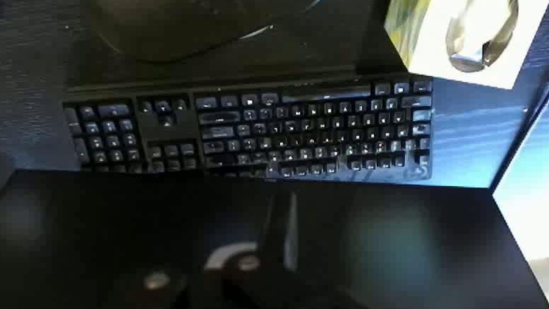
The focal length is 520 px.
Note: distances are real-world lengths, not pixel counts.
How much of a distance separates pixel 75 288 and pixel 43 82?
0.277 metres

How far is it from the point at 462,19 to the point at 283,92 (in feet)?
0.742

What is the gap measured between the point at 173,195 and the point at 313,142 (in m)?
0.179

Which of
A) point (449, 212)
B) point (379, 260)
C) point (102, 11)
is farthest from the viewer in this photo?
point (449, 212)

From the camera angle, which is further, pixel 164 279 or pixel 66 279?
pixel 66 279

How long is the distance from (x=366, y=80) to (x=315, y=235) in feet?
0.668

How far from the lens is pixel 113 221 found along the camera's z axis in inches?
21.58

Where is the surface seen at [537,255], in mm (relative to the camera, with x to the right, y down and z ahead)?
(442, 171, 821)

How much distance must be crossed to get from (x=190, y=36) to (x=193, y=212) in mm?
255

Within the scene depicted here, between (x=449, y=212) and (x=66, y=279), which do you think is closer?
(x=66, y=279)

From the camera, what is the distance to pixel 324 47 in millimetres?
618

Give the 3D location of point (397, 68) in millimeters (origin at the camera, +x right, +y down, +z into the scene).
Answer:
(153, -108, 631)

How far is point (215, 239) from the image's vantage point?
0.524 m

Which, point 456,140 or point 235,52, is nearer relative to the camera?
point 235,52

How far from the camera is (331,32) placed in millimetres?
607

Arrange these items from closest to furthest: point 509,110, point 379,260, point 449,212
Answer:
point 379,260, point 449,212, point 509,110

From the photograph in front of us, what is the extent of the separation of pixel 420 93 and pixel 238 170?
0.245 meters

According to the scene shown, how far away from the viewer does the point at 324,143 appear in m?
0.643

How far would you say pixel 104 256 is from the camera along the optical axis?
0.503m

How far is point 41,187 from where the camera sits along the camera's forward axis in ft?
1.967

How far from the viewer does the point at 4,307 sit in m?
0.453

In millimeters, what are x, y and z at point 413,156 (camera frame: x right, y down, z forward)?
(181, 3, 655)

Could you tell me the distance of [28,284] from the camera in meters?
0.474
